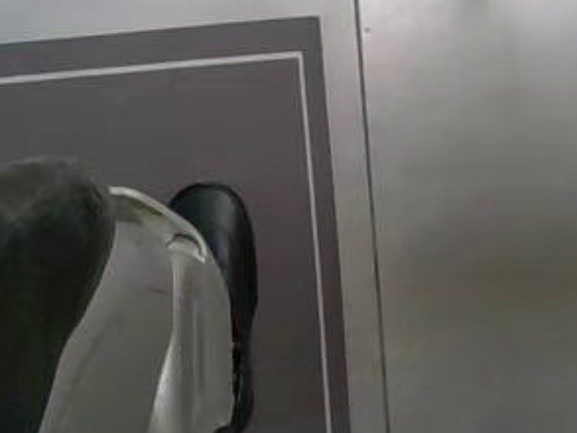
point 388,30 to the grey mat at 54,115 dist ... 27.6 cm.
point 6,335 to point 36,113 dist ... 59.3 cm.
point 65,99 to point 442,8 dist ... 30.9 cm.
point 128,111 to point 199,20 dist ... 9.2 cm.
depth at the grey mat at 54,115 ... 63.3 cm.
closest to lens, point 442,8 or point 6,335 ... Point 6,335.
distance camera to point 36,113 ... 63.3 cm.
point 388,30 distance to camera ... 62.6 cm.
